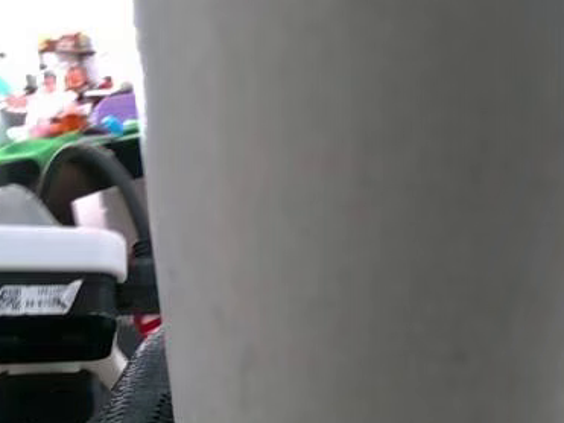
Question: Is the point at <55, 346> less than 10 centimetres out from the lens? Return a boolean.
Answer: false

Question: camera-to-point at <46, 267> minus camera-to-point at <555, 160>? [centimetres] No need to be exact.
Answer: approximately 12 centimetres

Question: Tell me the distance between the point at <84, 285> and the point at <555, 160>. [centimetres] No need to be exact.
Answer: approximately 15 centimetres

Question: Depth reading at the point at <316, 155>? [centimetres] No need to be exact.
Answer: approximately 5 centimetres

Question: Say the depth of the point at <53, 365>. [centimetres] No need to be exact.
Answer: approximately 19 centimetres

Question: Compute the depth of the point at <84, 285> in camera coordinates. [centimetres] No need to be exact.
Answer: approximately 17 centimetres

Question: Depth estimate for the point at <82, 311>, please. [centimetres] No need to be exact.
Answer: approximately 17 centimetres

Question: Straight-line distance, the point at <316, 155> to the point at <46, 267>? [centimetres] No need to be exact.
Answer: approximately 14 centimetres

